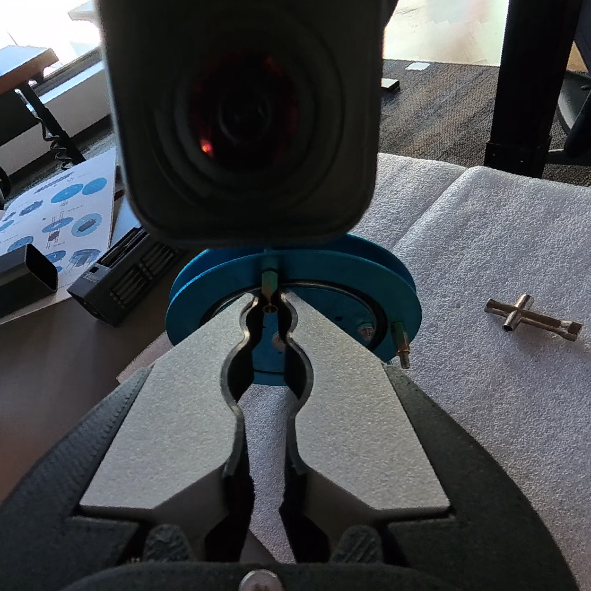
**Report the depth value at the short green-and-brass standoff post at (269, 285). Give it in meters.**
0.140

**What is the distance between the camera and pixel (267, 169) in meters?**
0.061

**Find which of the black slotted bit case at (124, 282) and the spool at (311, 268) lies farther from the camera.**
black slotted bit case

